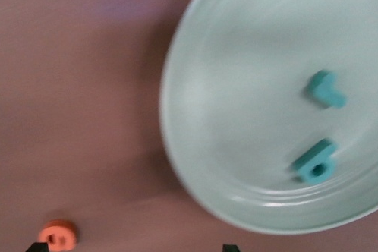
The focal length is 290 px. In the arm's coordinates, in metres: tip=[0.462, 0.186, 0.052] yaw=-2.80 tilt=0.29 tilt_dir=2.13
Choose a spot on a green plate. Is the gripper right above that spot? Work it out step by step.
Green plate: pixel (247, 112)
Spot straight below the gripper: (136, 193)
Gap right in the image ~ 0.075 m
Gap up in the image ~ 0.061 m
Image right, in the arm's axes = (cos(yaw), sin(yaw)) = (cos(-2.80), sin(-2.80)) = (-0.942, -0.335)
Image up, in the arm's axes = (-sin(yaw), cos(yaw)) = (0.335, -0.942)
Move = gap right * image right + gap up * image up = 0.075 * (-0.942, -0.335) + 0.061 * (0.335, -0.942) = (-0.050, -0.083) m
Target = tip + move = (0.462, 0.186) + (-0.050, -0.083) = (0.412, 0.103) m
Length of the move = sqrt((-0.050)**2 + (-0.083)**2) = 0.097 m
Lined up (within 0.02 m)? 0.097 >= 0.02, so no
